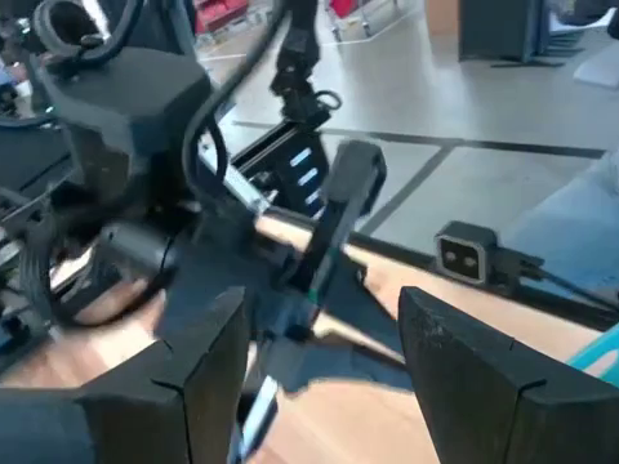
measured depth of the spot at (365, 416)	32.5 centimetres
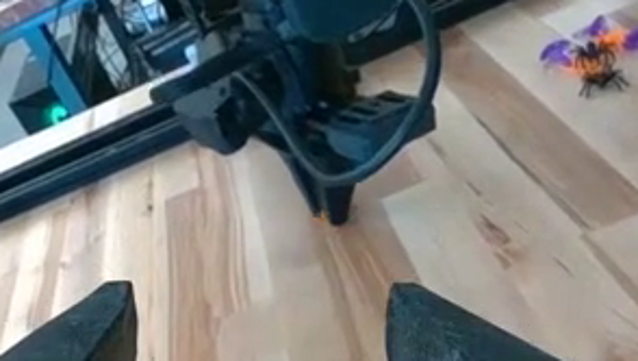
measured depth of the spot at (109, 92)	216.6 centimetres
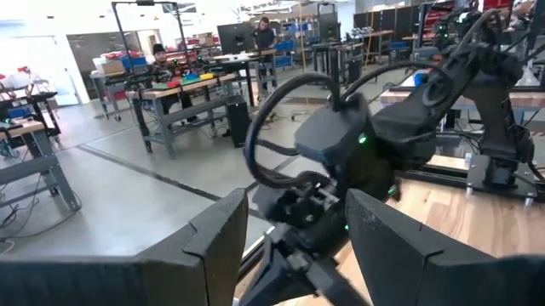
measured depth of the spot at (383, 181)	28.1 centimetres
